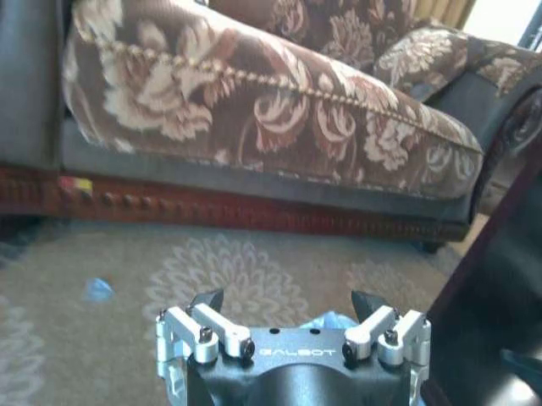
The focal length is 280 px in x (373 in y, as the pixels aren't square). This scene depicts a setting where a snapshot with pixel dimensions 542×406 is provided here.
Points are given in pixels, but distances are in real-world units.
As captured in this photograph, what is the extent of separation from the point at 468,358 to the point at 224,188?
2.225 ft

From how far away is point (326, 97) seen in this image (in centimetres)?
66.2

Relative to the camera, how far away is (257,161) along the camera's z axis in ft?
2.105

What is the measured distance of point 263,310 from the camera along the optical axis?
0.753 m

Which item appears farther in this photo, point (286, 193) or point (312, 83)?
point (286, 193)

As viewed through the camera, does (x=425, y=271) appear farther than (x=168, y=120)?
Yes

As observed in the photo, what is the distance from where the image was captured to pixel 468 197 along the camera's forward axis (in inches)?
47.87

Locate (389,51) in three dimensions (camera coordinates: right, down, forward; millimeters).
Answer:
(549, -560, 1323)

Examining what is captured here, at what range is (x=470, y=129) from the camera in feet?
3.611

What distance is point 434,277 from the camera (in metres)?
1.229

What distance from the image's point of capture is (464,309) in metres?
0.668

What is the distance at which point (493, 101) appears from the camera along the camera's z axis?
3.475 ft

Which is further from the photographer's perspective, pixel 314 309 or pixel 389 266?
pixel 389 266

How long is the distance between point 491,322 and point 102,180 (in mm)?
906

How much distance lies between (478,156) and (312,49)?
72.5 cm

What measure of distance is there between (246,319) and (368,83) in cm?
59.1

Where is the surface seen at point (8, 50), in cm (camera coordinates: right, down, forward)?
(-44.8, -19.6, 46.1)

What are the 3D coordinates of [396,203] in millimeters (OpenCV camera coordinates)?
(468, -8, 1059)

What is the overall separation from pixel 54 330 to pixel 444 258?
1566mm

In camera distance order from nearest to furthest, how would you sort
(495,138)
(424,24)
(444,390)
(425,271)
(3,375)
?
(3,375)
(444,390)
(495,138)
(425,271)
(424,24)

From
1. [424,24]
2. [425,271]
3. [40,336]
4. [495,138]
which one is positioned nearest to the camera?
[40,336]

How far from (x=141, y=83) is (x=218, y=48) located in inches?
6.09

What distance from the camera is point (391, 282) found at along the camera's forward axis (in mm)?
1077
